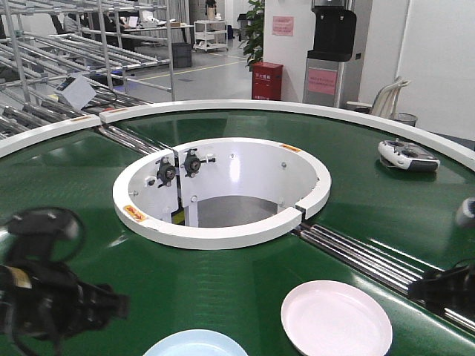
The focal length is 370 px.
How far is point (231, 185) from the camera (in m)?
1.409
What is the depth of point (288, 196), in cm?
131.6
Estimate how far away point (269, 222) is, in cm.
85.8
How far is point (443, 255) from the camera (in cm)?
81.6
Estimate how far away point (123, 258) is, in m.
0.806
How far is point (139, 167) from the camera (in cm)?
113.4
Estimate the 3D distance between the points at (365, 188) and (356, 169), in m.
0.130
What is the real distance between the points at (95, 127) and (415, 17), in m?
2.889
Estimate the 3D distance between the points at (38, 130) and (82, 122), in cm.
18.2
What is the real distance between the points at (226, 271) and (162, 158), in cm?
56.3
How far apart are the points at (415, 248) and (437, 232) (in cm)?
10.2
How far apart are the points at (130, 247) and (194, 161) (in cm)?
50.9
